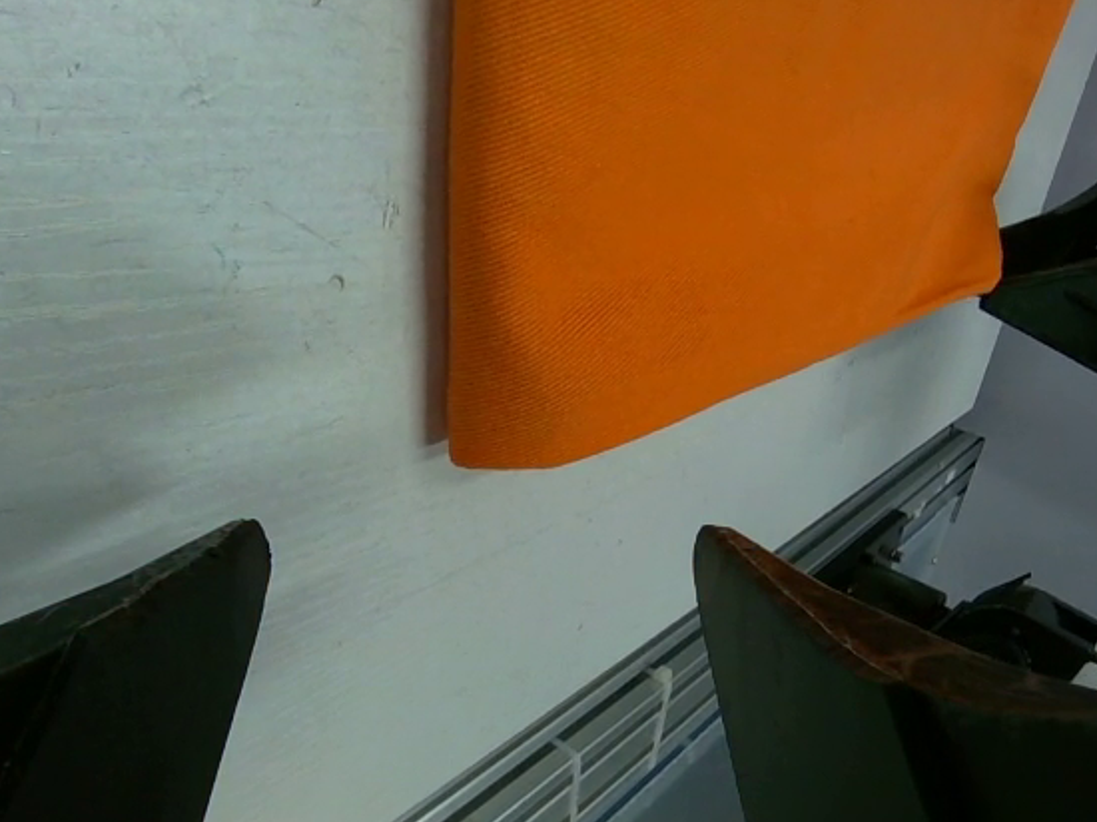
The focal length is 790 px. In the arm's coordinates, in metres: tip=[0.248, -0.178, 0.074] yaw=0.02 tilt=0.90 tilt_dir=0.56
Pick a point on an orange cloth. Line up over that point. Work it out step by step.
Orange cloth: at (727, 172)
Going straight down, the gripper lands at: (305, 450)
Error right in the image ≈ 0.128 m
Error up in the image ≈ 0.052 m
Image right, in the arm's axes = (cos(yaw), sin(yaw)) = (cos(0.02), sin(0.02)) = (1.000, 0.020)
Image up, in the arm's axes = (-sin(yaw), cos(yaw)) = (-0.020, 1.000)
Move = error right * image right + error up * image up = 0.128 * (1.000, 0.020) + 0.052 * (-0.020, 1.000) = (0.127, 0.055) m
New position = tip + move = (0.248, -0.178) + (0.127, 0.055) = (0.375, -0.123) m
Length of the move = sqrt(0.127^2 + 0.055^2) = 0.138 m
Lined up before moving (within 0.02 m)? 0.138 >= 0.02, so no
